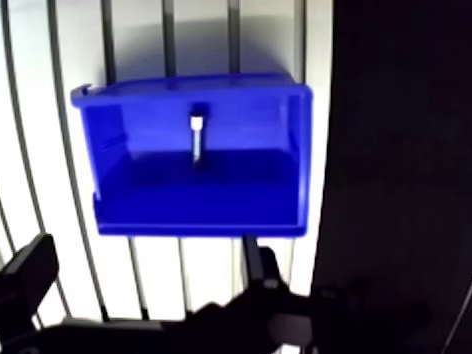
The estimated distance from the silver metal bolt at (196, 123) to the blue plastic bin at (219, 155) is 1.4 inches.
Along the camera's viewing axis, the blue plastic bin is 12.3 inches out.
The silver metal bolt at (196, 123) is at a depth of 11.4 inches.
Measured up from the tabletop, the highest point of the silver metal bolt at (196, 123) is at 0.8 inches.
